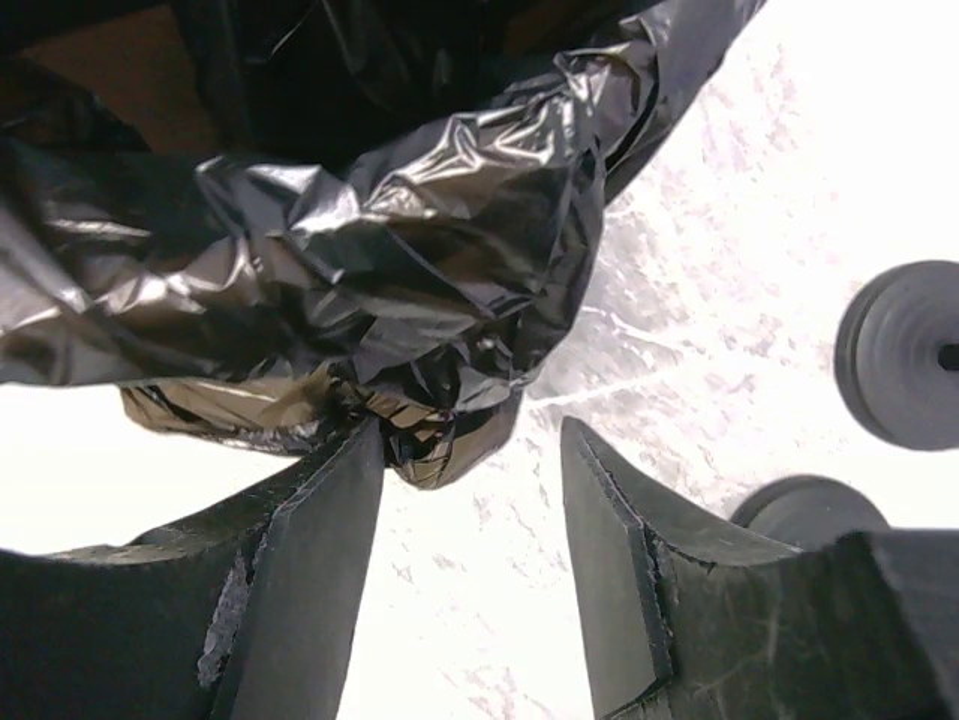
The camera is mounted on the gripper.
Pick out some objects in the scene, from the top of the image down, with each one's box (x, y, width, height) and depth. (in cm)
black weight plate: [835, 261, 124, 191]; 34.2 cm
black weight plate: [730, 476, 159, 74]; 34.3 cm

